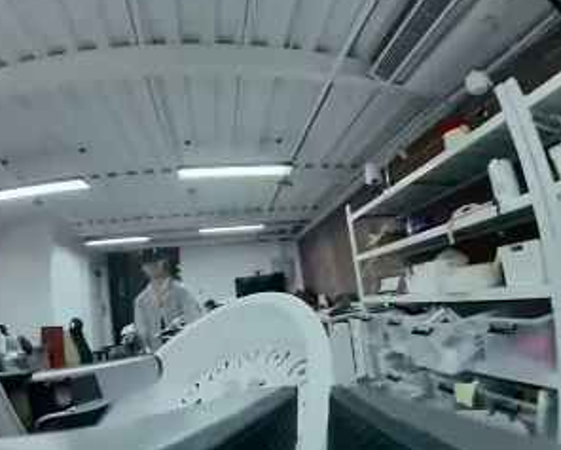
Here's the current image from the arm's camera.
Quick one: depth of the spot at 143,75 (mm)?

About 1748mm from the camera.

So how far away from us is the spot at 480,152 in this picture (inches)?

The depth is 56.9in.

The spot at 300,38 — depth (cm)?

Looks like 185.1cm.

